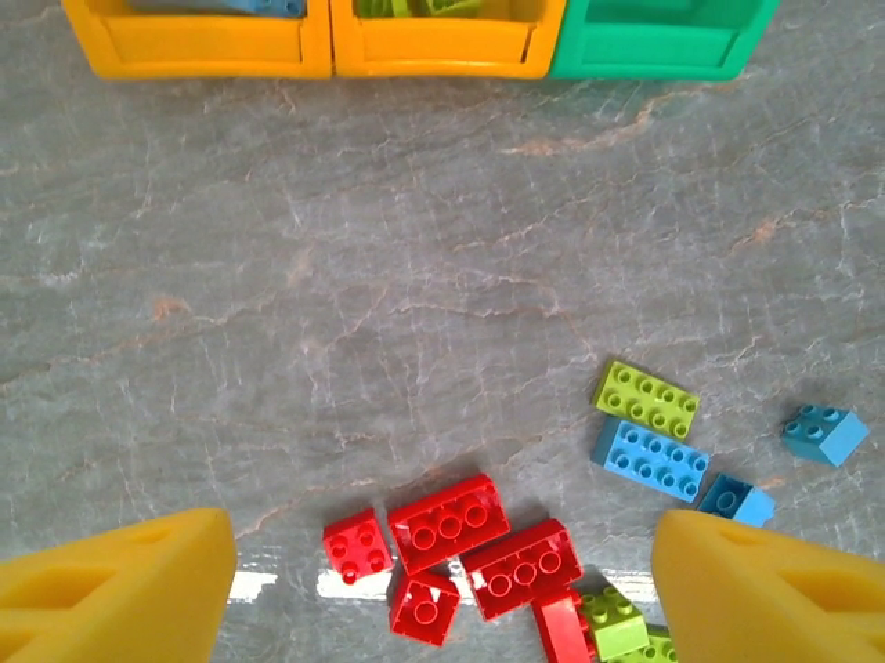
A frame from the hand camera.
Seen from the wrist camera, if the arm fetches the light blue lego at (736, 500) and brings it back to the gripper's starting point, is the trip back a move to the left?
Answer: yes
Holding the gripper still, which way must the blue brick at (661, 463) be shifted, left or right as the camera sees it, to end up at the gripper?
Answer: left
